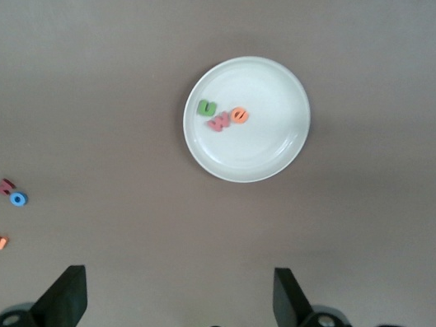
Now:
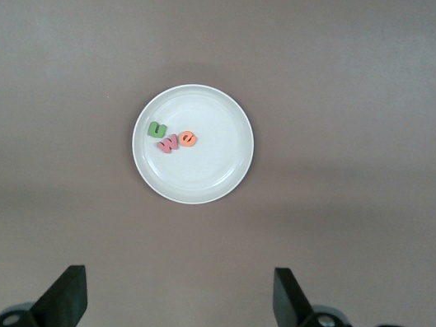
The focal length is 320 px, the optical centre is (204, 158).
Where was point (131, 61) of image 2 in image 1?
[176, 35]
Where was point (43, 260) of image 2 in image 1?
[96, 247]
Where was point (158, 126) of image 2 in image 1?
[208, 104]
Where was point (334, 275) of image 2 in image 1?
[389, 244]
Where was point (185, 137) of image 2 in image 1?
[236, 114]
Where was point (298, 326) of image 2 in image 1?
on the gripper
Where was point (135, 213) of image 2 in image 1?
[187, 195]
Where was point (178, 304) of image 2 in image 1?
[233, 281]
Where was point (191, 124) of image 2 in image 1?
[242, 100]
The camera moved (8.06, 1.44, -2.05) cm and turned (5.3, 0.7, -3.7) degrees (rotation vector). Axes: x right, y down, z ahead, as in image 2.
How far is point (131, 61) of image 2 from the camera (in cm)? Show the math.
In image 1: (176, 35)
Lens distortion: small
Corrected for the turn = (176, 35) rotated by (-5.3, -0.7, 3.7) degrees = (180, 66)
Parallax in x = 180 - 131 = 49 px
Pixels from centre = 180 - 204 = -24 px
Depth = (focal length * move right - pixels from centre * move ahead) / parallax = (320 * 8.06 - (-24) * (-2.05)) / 49 = (2579.2 - 49.2) / 49 = 2530 / 49 = 51.6 cm
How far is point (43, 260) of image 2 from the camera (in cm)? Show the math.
In image 1: (96, 247)
Lens distortion: small
Corrected for the turn = (96, 247) rotated by (-5.3, -0.7, 3.7) degrees = (82, 273)
Parallax in x = 82 - 43 = 39 px
Pixels from centre = 82 - 204 = -122 px
Depth = (focal length * move right - pixels from centre * move ahead) / parallax = (320 * 8.06 - (-122) * (-2.05)) / 39 = (2579.2 - 250.1) / 39 = 2329.1 / 39 = 59.7 cm
